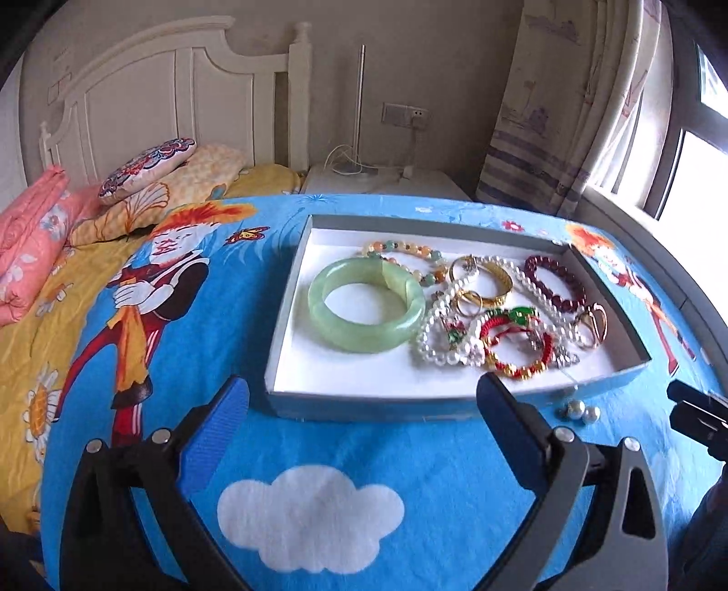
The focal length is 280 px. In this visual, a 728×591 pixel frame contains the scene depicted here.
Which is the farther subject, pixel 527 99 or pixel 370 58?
pixel 370 58

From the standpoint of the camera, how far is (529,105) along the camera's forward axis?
556mm

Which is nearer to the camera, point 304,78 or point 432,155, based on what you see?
point 304,78

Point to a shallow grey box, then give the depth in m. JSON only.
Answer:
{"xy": [291, 405], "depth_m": 0.121}

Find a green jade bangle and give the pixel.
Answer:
(364, 309)

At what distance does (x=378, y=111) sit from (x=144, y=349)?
1.010 meters

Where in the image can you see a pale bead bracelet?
(410, 250)

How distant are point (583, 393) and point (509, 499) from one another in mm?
88

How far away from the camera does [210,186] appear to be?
64.8 centimetres

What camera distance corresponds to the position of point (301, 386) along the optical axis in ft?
0.493

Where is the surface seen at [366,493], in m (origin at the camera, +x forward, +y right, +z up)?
(0.112, 0.001, -0.093)

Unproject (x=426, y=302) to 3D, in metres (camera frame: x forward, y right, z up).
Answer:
(0.209, 0.048, -0.002)

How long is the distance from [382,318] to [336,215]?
10.6 centimetres

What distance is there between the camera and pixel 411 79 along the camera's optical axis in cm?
75.7

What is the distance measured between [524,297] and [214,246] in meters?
0.300

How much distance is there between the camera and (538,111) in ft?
1.820

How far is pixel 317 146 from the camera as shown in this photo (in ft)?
2.980

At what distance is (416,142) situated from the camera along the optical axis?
92.5cm

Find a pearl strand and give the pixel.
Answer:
(437,337)

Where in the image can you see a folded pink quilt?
(32,237)

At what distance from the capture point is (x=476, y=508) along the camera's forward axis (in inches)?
4.10

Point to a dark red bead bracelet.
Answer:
[553,282]

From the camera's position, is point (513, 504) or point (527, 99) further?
point (527, 99)
